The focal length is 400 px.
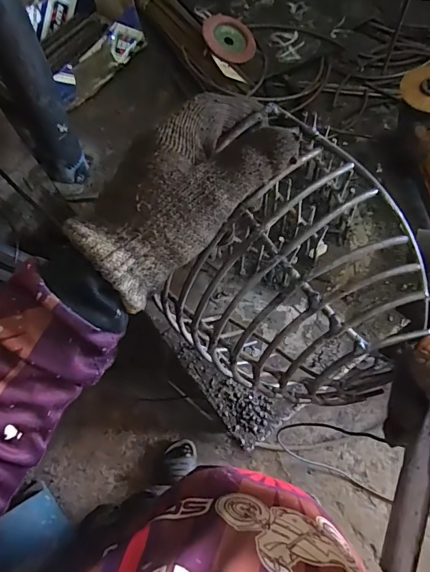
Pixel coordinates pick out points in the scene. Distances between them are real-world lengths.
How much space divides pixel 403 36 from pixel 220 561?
0.730 m

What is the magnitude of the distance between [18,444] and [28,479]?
116.3 cm

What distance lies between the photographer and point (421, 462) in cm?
27.5

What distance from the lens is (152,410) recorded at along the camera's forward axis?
1.328m

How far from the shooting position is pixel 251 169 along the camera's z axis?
0.765 ft

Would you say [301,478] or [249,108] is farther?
[301,478]

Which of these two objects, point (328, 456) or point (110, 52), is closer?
point (110, 52)

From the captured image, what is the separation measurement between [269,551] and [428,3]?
778 millimetres

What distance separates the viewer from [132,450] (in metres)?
1.246

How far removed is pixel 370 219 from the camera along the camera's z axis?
0.522 metres

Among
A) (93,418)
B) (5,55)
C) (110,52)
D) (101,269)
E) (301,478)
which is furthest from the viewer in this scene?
(93,418)

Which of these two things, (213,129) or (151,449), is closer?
(213,129)

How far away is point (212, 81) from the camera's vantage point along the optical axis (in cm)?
58.6

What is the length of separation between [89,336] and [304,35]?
2.029ft

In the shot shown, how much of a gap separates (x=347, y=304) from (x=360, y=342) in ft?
0.720

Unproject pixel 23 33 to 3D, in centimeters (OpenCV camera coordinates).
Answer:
(-17.9, -23.7, 37.3)

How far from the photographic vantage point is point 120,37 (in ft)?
1.937

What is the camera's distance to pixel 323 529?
0.318 m

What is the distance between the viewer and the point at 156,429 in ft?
4.302

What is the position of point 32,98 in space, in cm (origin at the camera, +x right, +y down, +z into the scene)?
(-19.5, -20.1, 42.5)

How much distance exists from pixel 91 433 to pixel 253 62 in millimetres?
1183

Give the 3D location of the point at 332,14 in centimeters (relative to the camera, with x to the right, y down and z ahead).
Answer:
(18.9, -44.0, 64.3)

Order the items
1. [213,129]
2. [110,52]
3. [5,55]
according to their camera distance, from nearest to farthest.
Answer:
[213,129] < [5,55] < [110,52]
